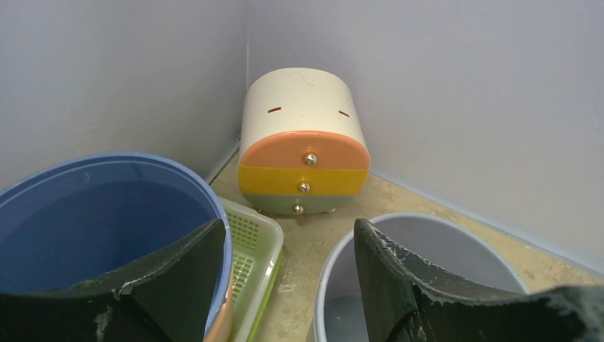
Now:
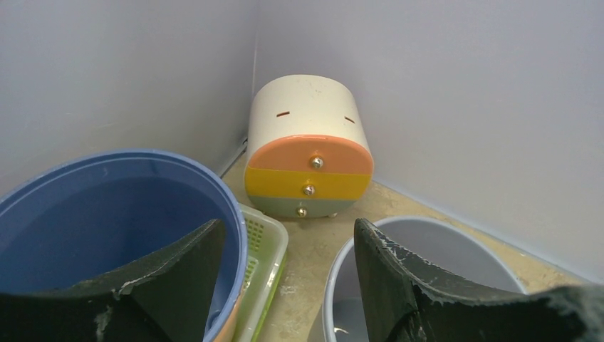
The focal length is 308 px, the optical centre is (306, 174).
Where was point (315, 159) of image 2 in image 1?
[309, 156]
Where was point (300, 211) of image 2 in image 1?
[297, 208]
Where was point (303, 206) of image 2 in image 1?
[299, 203]
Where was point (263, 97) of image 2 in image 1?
[255, 93]
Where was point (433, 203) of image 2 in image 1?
[434, 196]
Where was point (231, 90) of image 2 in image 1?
[224, 85]
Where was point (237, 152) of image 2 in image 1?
[233, 149]
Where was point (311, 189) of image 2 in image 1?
[306, 186]
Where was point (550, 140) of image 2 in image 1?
[555, 129]
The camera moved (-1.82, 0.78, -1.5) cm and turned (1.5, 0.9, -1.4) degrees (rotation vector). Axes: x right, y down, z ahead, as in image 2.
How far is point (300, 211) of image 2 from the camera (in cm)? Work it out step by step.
Same point in image 1: (297, 208)
Lens distortion: small
With the camera's turn undone = (297, 208) rotated by (-1.5, -0.9, 1.4) degrees = (291, 216)
Parallax in x = 291 - 300 = -9 px, too small to triangulate
Estimated depth ≈ 61.1 cm
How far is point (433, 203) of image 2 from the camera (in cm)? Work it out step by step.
Same point in image 1: (434, 196)
Lens distortion: small
With the camera's turn undone = (434, 196) rotated by (-1.5, -0.9, 1.4) degrees = (428, 207)
Parallax in x = 428 - 433 = -5 px, too small to triangulate
Estimated depth ≈ 75.2 cm
